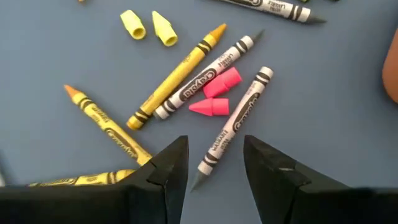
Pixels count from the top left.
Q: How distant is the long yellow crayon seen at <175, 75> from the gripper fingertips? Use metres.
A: Close to 0.055 metres.
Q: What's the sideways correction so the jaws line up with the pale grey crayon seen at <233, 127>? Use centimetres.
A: Best guess: 1.1 centimetres to the right.
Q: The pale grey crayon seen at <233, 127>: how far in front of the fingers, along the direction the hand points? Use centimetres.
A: Roughly 2.0 centimetres.
